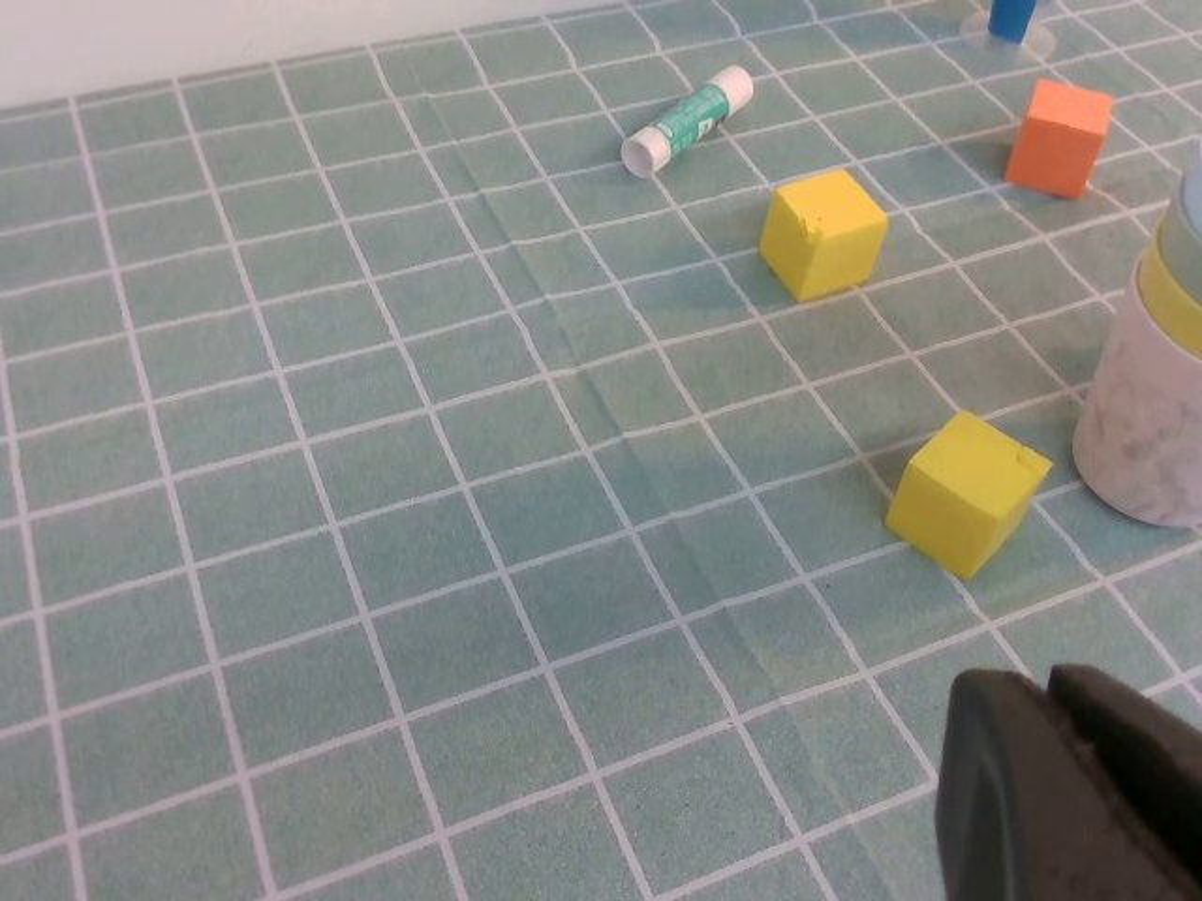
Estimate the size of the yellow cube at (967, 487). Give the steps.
Physical size ≈ 4.8 cm
Edge pixels: (924, 553), (1003, 434)
Apparent size = √((1003 - 924)² + (553 - 434)²) = 143 px
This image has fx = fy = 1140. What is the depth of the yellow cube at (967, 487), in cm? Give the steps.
Distance from the camera = focal length · physical size / apparent size = 1140 · 4.8 / 143 = 38.3 cm
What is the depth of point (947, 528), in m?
0.385
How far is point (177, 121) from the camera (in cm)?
53.7
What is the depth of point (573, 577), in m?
0.386
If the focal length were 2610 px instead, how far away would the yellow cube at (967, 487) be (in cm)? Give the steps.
Distance from the camera = focal length · physical size / apparent size = 2610 · 4.8 / 143 = 87.6 cm
